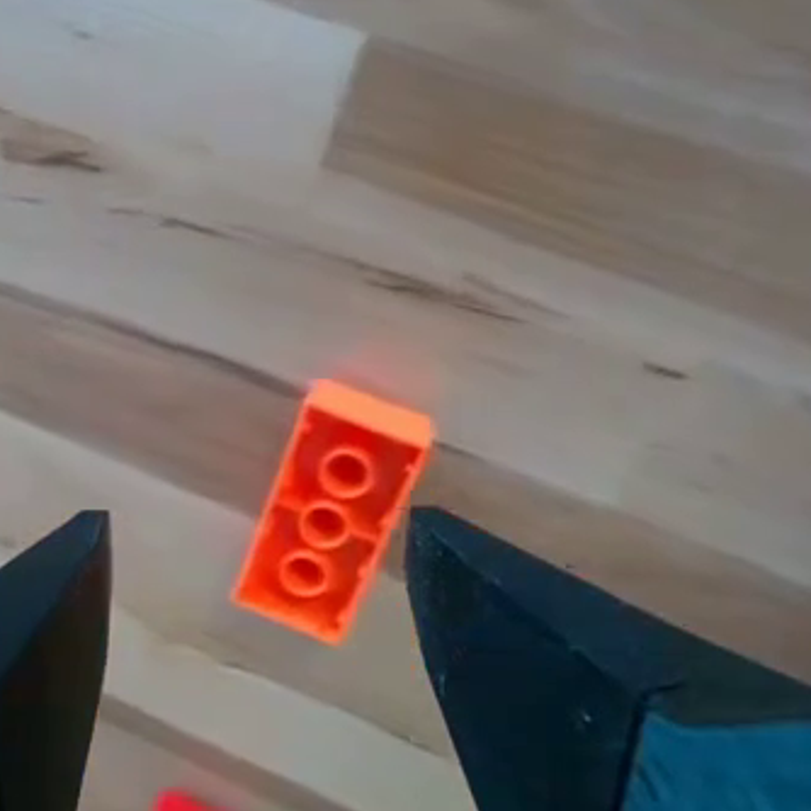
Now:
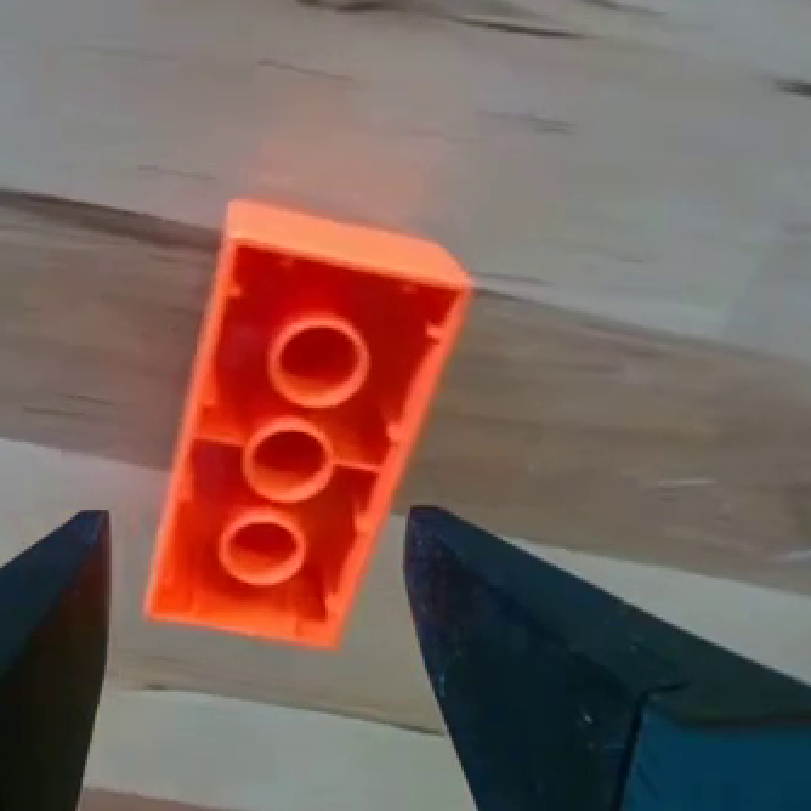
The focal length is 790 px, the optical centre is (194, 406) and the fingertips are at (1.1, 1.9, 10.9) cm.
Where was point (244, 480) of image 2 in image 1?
[298, 531]
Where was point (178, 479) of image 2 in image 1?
[263, 524]
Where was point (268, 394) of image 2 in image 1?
[317, 485]
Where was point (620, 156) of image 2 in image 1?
[547, 389]
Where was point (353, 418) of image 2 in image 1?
[363, 508]
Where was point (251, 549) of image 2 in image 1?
[297, 573]
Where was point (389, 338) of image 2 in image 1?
[386, 468]
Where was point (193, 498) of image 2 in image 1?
[269, 537]
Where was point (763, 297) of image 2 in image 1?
[638, 485]
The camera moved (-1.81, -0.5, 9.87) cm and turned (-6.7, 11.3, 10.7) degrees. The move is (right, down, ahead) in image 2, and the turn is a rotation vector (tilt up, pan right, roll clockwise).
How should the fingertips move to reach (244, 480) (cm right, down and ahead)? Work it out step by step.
In image 1: (298, 531)
Lens distortion: small
With the camera's turn undone = (298, 531) rotated by (6.7, -11.3, -10.7) degrees = (154, 431)
Disparity in x = 154 - 244 = -90 px
Pixels from centre = 154 - 194 = -40 px
Depth = (focal length * move right - pixels from centre * move ahead) / disparity = (790 * (-1.81) - (-40) * 9.87) / (-90) = (-1429.9 - (-394.8)) / (-90) = -1035.1 / (-90) = 11.5 cm
Right of the camera = (x - centre x) * depth / focal length = (244 - 194) * 11.5 / 790 = 0.7 cm
Down from the camera = (y - centre y) * depth / focal length = (480 - 406) * 11.5 / 790 = 1.1 cm
Offset = (right, down, depth) - fingertips = (0.7, 1.1, 11.5) - (1.1, 1.9, 10.9) = (-0.4, -0.8, 0.6) cm
Between the fingers? maybe
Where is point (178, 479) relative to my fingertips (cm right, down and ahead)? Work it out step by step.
In image 1: (263, 524)
Lens distortion: small
With the camera's turn undone = (263, 524) rotated by (6.7, -11.3, -10.7) degrees = (119, 431)
Disparity in x = 119 - 178 = -59 px
Pixels from centre = 119 - 194 = -75 px
Depth = (focal length * move right - pixels from centre * move ahead) / disparity = (790 * (-1.81) - (-75) * 9.87) / (-59) = (-1429.9 - (-740.25)) / (-59) = -689.65 / (-59) = 11.7 cm
Right of the camera = (x - centre x) * depth / focal length = (178 - 194) * 11.7 / 790 = -0.2 cm
Down from the camera = (y - centre y) * depth / focal length = (479 - 406) * 11.7 / 790 = 1.1 cm
Offset = (right, down, depth) - fingertips = (-0.2, 1.1, 11.7) - (1.1, 1.9, 10.9) = (-1.3, -0.8, 0.8) cm
Between the fingers? maybe
